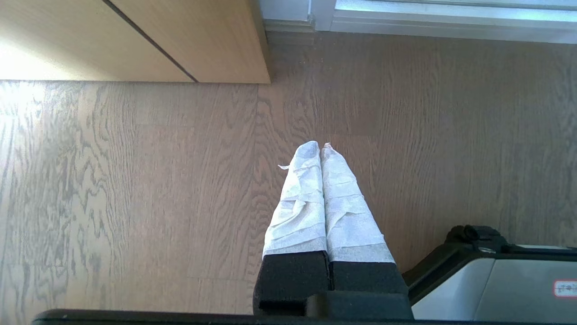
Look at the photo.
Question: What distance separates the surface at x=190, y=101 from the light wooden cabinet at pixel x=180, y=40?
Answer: 23.2 cm

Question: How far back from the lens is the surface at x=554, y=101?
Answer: 63.2 cm

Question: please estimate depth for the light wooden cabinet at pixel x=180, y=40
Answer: 42.6 cm

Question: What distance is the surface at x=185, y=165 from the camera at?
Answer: 64.5 cm

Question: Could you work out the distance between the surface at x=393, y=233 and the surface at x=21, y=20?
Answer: 71.8 cm

